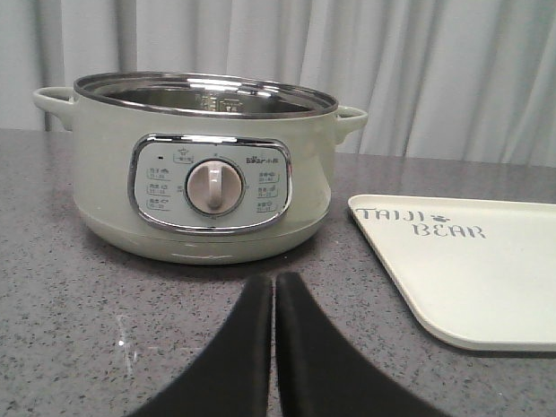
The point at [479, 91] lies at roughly 76 cm from the camera.
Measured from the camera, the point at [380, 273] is 39 cm away.
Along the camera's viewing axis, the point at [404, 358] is 30 cm out.
